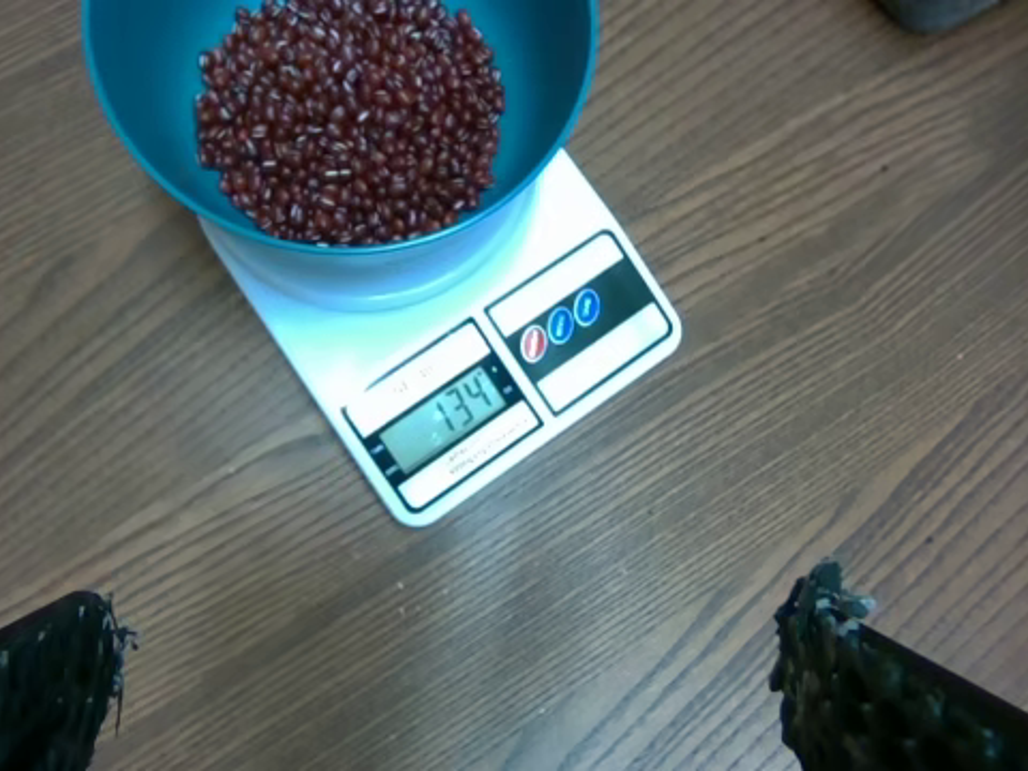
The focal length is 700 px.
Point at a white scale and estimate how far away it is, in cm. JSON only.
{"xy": [461, 352], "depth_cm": 29.3}
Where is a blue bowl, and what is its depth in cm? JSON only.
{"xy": [146, 35], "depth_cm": 24.4}
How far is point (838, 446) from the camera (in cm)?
32.0
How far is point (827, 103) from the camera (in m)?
0.347
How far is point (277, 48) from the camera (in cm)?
27.2
